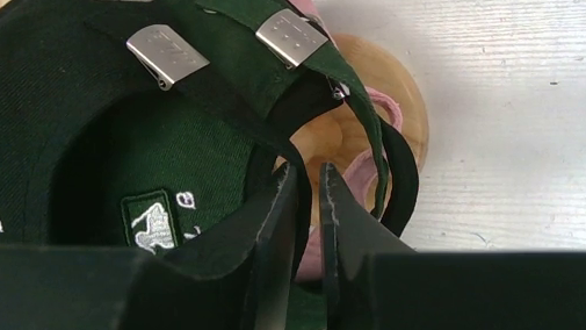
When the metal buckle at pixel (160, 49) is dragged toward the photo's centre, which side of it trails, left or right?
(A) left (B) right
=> A
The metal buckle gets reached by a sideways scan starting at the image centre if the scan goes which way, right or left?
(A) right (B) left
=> B
